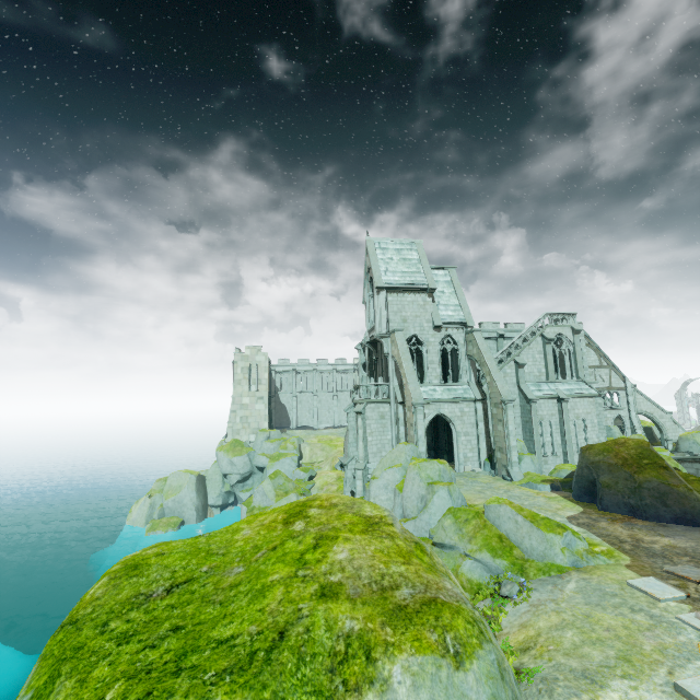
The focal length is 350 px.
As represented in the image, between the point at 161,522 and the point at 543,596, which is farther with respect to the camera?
the point at 161,522

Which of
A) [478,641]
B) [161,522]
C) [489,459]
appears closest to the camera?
[478,641]

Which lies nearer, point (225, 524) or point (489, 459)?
point (489, 459)

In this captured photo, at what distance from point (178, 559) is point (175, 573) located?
0.43 ft

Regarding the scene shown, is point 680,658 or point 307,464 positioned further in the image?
point 307,464

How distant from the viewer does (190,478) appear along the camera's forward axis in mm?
41719

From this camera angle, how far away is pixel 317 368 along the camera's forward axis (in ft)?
213

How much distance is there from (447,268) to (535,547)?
26050mm

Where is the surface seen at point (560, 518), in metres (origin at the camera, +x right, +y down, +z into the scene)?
(10.32, 8.28, 17.16)

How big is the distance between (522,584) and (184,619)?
13.4 meters

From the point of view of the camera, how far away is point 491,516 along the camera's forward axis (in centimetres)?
1521

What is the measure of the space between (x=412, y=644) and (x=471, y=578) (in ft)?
50.8

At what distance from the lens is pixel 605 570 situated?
11.8 m

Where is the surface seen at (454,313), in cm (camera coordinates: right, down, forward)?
(936, -328, 3136)

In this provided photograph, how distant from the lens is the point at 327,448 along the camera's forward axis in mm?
46031

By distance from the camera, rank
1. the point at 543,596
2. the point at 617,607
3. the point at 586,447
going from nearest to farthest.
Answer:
the point at 617,607 → the point at 543,596 → the point at 586,447

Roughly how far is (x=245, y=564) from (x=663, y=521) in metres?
21.9

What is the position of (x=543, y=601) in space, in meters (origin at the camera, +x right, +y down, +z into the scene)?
(5.74, 7.46, 10.41)

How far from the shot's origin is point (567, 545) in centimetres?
1292

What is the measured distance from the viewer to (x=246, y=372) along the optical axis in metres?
50.0

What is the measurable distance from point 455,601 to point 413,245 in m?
34.0

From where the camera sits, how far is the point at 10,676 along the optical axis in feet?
63.6

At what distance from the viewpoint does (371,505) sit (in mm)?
2391
